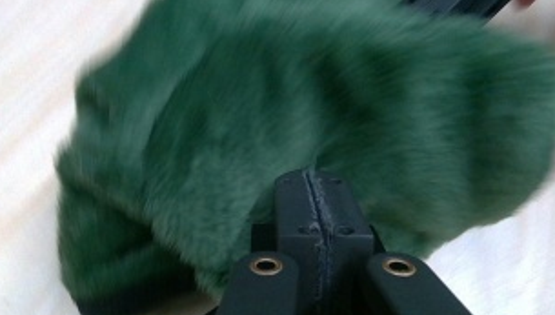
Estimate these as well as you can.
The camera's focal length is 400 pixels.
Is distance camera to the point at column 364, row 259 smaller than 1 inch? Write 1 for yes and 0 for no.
0
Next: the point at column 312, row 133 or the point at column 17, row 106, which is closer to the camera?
The point at column 312, row 133
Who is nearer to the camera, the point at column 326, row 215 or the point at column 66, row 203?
The point at column 326, row 215
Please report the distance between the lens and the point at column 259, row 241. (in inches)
Approximately 3.5 inches
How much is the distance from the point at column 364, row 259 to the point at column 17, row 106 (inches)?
Approximately 6.9 inches
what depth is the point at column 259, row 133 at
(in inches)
Approximately 4.9 inches
